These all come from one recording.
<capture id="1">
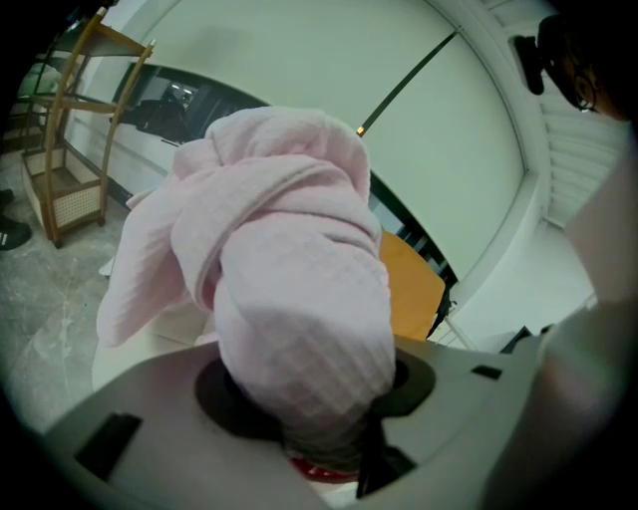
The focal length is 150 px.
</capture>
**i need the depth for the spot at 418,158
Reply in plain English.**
I'd say 66.2 centimeters.

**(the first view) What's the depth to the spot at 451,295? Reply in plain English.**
The depth is 123.9 centimeters.

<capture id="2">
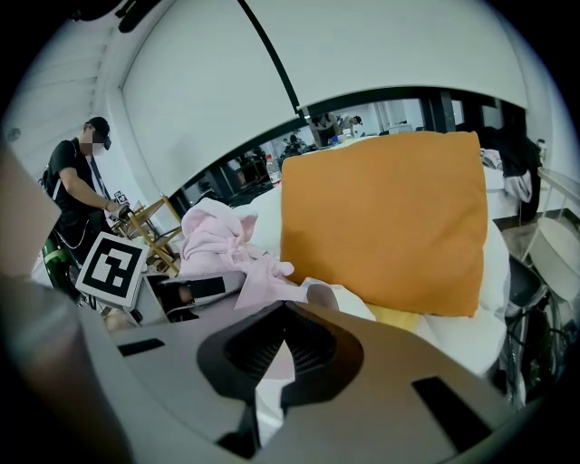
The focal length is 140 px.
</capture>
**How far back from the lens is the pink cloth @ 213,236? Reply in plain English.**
It's 17.4 centimeters away.

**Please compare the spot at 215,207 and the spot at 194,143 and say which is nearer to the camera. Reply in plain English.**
The spot at 215,207 is the nearer one.

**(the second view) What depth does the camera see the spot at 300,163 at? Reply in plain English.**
The spot at 300,163 sits about 35.0 centimeters away.

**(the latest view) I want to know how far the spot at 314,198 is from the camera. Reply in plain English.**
The spot at 314,198 sits about 31.4 centimeters away.

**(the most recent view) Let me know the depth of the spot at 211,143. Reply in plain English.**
Approximately 75.7 centimeters.

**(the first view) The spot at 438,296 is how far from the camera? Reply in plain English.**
Looks like 37.0 centimeters.

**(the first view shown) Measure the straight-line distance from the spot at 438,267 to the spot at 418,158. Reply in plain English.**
It's about 130.9 centimeters.

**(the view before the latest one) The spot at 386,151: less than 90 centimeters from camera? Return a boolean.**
true

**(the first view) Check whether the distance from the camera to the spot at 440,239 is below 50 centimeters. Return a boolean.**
false

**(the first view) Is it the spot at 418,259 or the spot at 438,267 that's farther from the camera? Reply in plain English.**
The spot at 438,267 lies farther out.

